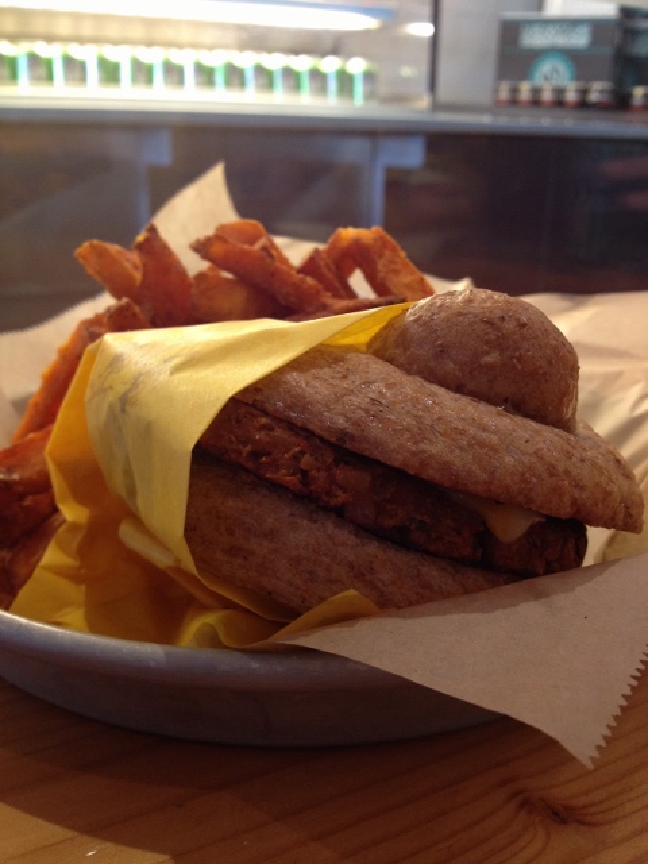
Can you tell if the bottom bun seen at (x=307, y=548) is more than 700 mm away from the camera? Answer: nope
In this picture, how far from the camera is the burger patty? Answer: The burger patty sits about 324 mm away.
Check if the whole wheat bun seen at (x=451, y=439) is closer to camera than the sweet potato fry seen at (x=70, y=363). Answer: yep
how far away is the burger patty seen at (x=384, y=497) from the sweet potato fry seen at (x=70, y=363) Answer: Roughly 147 mm in a straight line.
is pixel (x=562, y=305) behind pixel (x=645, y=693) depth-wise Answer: yep
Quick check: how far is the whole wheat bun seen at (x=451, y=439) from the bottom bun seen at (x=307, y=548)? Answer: Estimated: 42 mm.
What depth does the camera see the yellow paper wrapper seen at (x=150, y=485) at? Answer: Approximately 336 mm.
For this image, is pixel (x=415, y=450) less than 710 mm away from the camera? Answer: yep
